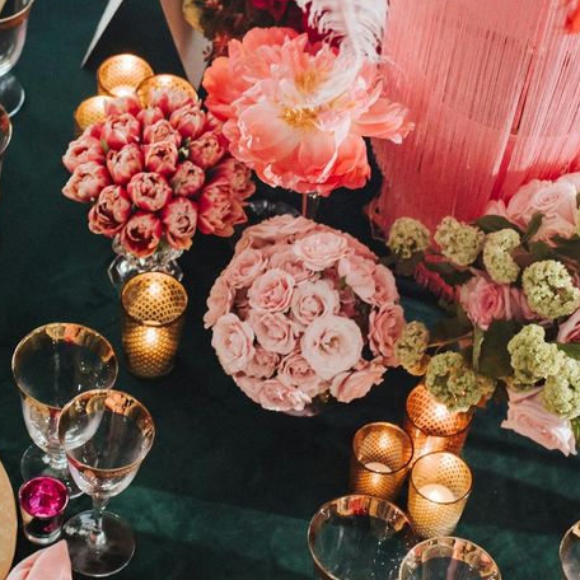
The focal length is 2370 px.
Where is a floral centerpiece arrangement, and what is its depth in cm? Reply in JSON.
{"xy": [304, 316], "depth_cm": 238.6}
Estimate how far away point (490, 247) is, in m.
2.301
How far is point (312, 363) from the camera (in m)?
2.381
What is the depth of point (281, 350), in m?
2.389
